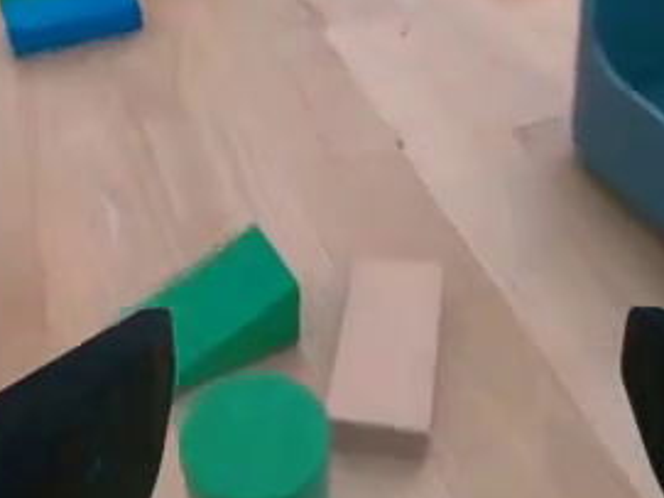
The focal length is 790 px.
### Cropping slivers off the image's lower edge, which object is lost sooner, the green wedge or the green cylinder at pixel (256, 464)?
The green cylinder

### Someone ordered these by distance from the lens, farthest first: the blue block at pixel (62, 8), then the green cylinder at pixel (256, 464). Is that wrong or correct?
Correct

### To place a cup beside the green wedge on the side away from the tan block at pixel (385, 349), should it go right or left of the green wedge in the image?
Left

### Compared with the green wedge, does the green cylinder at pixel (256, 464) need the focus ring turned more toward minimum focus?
Yes

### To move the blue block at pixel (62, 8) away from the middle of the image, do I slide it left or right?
Left

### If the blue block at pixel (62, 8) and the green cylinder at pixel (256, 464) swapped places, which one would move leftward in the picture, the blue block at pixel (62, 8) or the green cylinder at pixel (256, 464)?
The green cylinder

